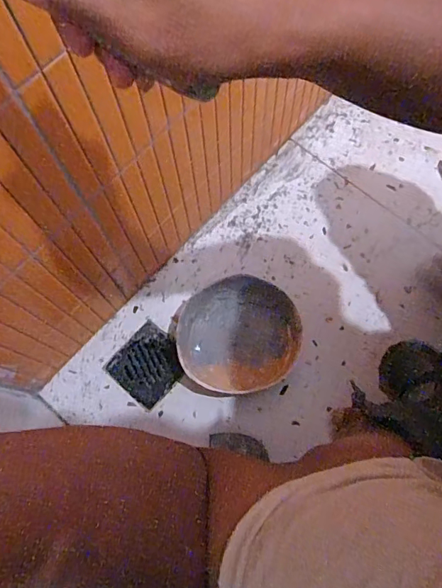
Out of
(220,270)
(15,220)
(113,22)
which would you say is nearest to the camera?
(113,22)

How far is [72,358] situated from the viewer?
73.0 cm

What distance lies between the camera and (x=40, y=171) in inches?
16.21

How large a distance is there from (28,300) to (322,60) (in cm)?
42.9

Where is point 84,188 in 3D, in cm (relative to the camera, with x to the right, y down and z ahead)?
(-14.1, -10.9, 47.5)

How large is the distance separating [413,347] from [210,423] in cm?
35.7

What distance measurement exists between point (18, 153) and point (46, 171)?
3.7 cm

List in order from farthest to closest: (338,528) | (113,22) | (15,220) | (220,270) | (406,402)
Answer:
1. (220,270)
2. (406,402)
3. (15,220)
4. (113,22)
5. (338,528)

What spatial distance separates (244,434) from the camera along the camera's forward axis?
2.183 ft

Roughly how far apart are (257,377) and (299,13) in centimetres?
54.4

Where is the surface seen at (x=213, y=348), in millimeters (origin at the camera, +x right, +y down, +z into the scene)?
(-12, 91, 713)

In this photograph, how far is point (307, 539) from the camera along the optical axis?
0.20 meters

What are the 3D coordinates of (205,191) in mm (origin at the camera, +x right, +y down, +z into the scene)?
(-24, -163, 725)

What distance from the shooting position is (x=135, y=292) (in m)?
0.76

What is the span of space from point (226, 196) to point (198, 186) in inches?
4.91

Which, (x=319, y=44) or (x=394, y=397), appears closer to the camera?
(x=319, y=44)

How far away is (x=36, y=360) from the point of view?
25.66 inches

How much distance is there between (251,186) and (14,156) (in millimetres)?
505

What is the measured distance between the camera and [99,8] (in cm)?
21.4

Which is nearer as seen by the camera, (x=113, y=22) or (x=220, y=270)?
(x=113, y=22)

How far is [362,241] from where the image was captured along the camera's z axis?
777mm

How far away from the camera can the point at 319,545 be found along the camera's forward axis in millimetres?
195

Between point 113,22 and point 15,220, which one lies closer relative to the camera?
point 113,22
